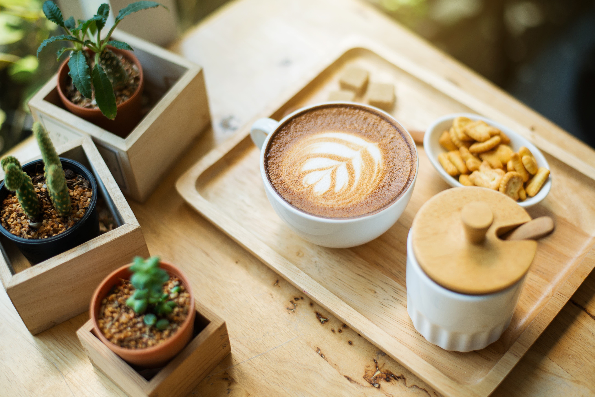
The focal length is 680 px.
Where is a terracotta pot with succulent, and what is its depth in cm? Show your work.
Position in the image: (144, 312)
Edges: (143, 366), (147, 259)
Apparent span = sqrt((147 - 143)^2 + (366 - 259)^2) = 107 px
True span ≈ 6.9 cm
Depth = focal length * true span / apparent span = 680 * 6.9 / 107 = 43.9 cm
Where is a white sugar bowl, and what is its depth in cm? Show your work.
Position in the image: (466, 268)
Edges: (453, 350), (478, 188)
Apparent span = sqrt((478 - 453)^2 + (350 - 188)^2) = 164 px
True span ≈ 10.6 cm
Depth = focal length * true span / apparent span = 680 * 10.6 / 164 = 44.0 cm
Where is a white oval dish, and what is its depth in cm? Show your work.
Position in the image: (514, 143)
Edges: (426, 132), (551, 175)
Apparent span = sqrt((551 - 426)^2 + (175 - 132)^2) = 132 px
True span ≈ 11.1 cm
Depth = focal length * true span / apparent span = 680 * 11.1 / 132 = 57.2 cm
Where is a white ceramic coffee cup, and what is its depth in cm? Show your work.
Position in the image: (321, 224)
Edges: (250, 134), (381, 234)
Apparent span = sqrt((381 - 250)^2 + (234 - 134)^2) = 165 px
True span ≈ 12.0 cm
Depth = focal length * true span / apparent span = 680 * 12.0 / 165 = 49.5 cm
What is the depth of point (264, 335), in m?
0.51
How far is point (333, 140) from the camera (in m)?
0.54
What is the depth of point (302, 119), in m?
0.55
